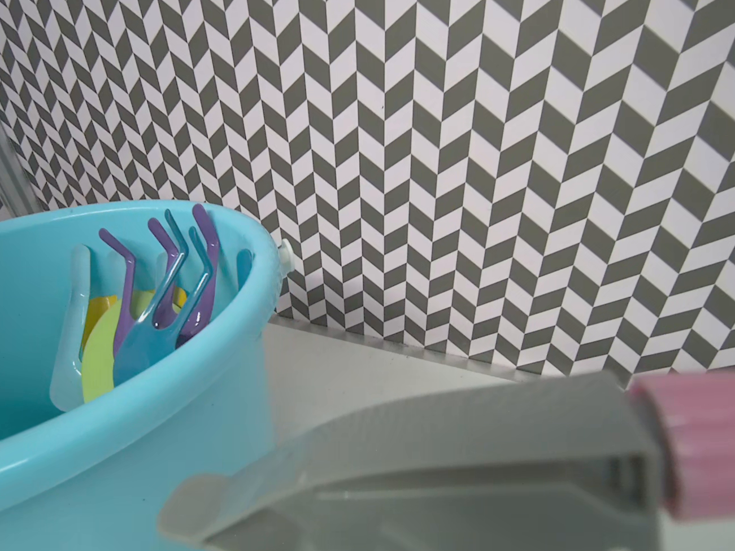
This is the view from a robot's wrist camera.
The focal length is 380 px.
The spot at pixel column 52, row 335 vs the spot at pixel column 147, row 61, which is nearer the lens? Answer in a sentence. Between the spot at pixel column 52, row 335 and the spot at pixel column 147, row 61, the lens is nearest to the spot at pixel column 52, row 335.
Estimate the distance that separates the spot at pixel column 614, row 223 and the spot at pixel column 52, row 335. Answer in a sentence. The estimated distance from the spot at pixel column 52, row 335 to the spot at pixel column 614, row 223 is 41.7 cm.
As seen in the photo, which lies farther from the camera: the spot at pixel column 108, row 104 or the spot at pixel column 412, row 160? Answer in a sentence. Of the spot at pixel column 108, row 104 and the spot at pixel column 412, row 160, the more remote from the camera is the spot at pixel column 108, row 104.
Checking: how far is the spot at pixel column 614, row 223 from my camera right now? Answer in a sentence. The depth of the spot at pixel column 614, row 223 is 31.0 cm.
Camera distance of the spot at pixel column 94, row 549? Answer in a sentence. From the lens, the spot at pixel column 94, row 549 is about 12.4 cm away.
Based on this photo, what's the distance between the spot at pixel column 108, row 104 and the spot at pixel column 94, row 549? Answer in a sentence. The distance from the spot at pixel column 108, row 104 to the spot at pixel column 94, row 549 is 45.0 cm.
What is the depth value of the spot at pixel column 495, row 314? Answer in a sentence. The estimated depth of the spot at pixel column 495, row 314 from the camera is 37.3 cm.
